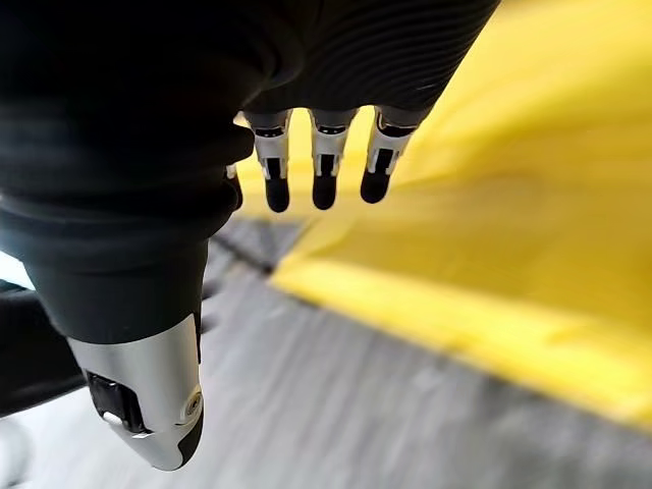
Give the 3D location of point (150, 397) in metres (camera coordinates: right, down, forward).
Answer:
(-0.038, 0.032, 0.076)

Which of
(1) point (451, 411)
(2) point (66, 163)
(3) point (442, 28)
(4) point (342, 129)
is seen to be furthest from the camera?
(1) point (451, 411)

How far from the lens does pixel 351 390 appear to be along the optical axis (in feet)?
2.255

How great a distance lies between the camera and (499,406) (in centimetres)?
49.6

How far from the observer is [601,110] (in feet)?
1.081

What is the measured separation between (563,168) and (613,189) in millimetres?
57

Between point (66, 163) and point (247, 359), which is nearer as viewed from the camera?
point (66, 163)

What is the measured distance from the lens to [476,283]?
1.349 feet

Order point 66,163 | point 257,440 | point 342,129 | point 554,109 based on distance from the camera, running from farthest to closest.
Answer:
1. point 257,440
2. point 554,109
3. point 342,129
4. point 66,163

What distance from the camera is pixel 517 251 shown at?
395 mm

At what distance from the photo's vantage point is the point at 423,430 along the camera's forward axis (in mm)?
555

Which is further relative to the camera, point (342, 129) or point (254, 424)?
point (254, 424)

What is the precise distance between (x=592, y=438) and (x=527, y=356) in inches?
7.54

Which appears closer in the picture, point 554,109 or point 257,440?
point 554,109

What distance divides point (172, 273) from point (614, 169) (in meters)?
0.477

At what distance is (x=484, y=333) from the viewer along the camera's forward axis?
1.235 feet

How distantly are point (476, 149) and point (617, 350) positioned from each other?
271mm

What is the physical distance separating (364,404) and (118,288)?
67.2cm

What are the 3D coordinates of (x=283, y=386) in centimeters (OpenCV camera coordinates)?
(-6.8, 31.8, 80.9)

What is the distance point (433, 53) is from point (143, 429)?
0.113 meters

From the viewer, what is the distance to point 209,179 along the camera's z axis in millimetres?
60

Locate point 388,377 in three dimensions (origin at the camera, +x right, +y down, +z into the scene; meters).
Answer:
(0.156, 0.236, 0.646)

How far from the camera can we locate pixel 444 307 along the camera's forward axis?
42.8 centimetres
